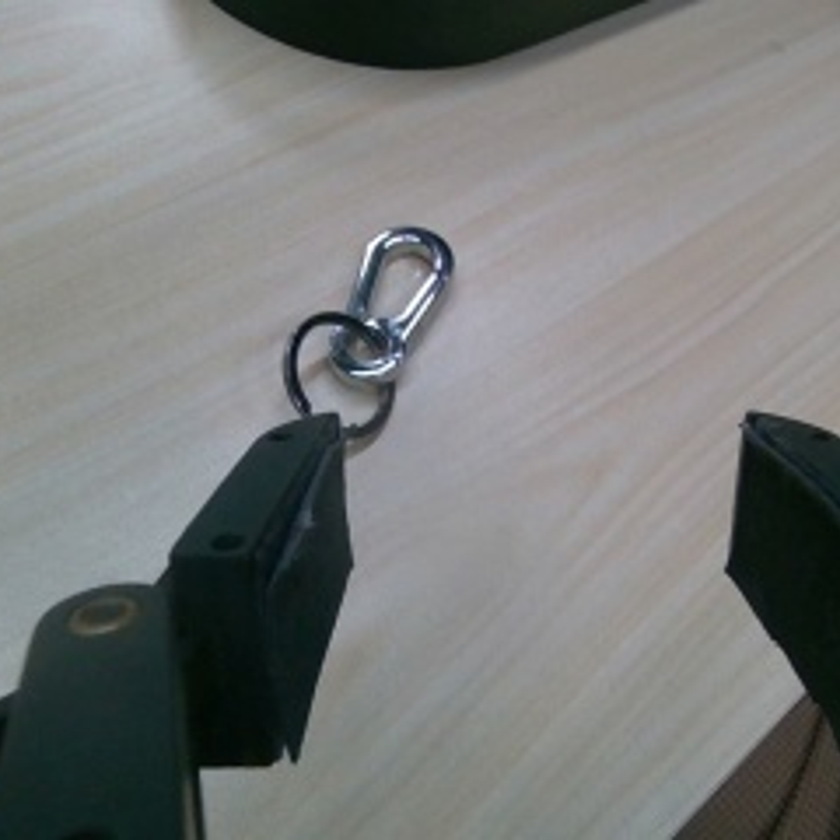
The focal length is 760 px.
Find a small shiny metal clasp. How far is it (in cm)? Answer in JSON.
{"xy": [421, 243], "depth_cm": 20.2}
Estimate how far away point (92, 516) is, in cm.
16.1
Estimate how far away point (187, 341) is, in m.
0.18
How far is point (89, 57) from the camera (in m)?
0.21
